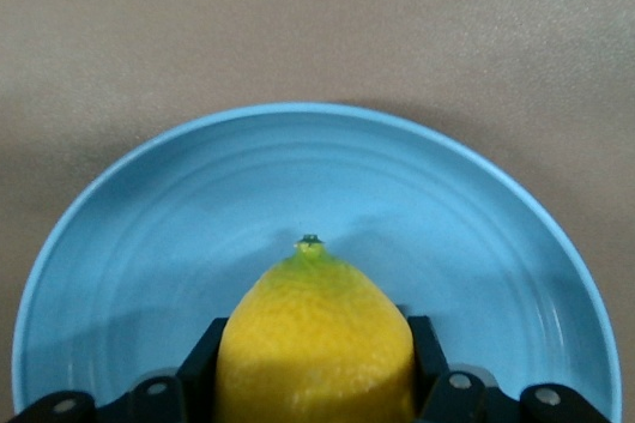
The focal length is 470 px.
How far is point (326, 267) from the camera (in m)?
0.135
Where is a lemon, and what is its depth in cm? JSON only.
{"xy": [316, 356], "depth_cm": 11.3}
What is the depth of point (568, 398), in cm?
10.3
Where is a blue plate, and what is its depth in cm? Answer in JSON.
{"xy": [153, 254], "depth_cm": 16.2}
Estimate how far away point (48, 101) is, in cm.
16.9
